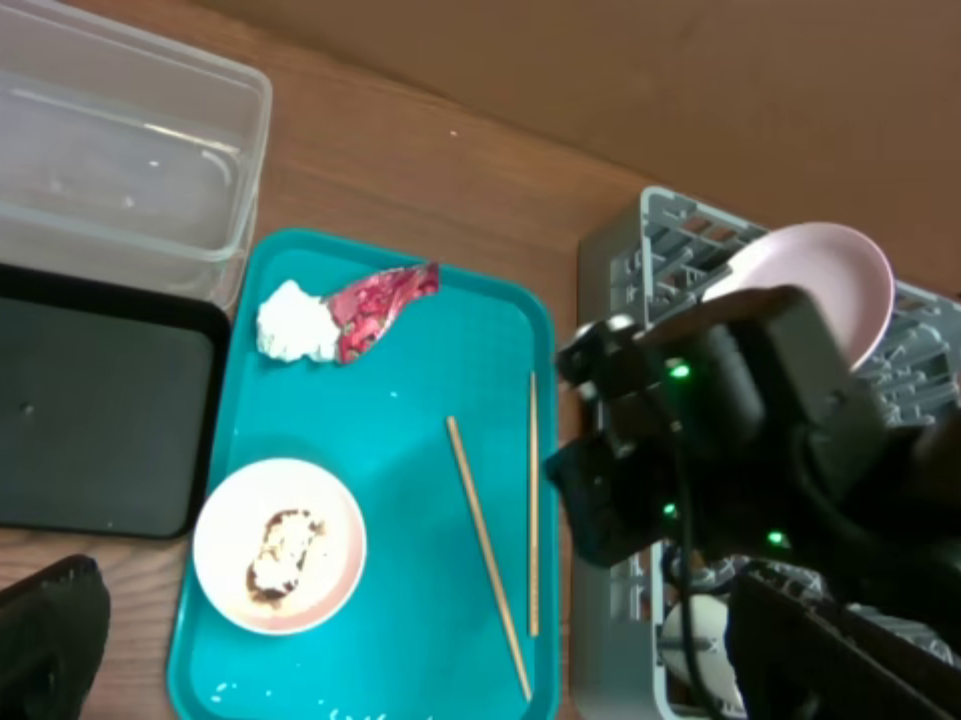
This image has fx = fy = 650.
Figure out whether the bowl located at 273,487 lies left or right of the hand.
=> Confirmed: left.
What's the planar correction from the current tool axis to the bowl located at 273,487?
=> The gripper should go 4.3 in to the left and 8.8 in down.
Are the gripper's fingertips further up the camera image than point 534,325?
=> No.
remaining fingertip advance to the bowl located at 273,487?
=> Approx. 12.7 in.
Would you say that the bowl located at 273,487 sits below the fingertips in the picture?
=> No.
